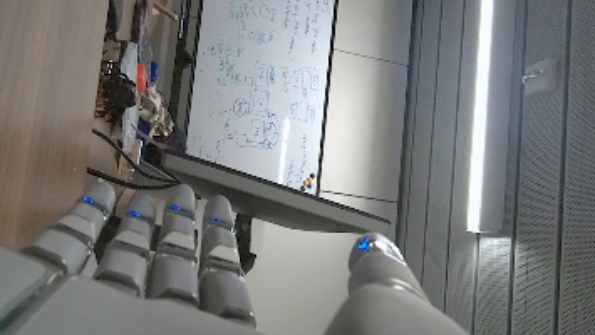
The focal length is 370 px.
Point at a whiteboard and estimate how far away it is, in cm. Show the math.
Position in the image: (258, 67)
Edges: (196, 67), (327, 81)
Size in the image = sqrt((327 - 196)**2 + (81 - 67)**2) = 132 px
Real size ~ 74.5 cm
Distance = focal length * real size / size in the image = 370 * 74.5 / 132 = 208.8 cm
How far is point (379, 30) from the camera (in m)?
2.452
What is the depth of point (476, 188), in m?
1.650
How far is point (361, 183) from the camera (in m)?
2.368
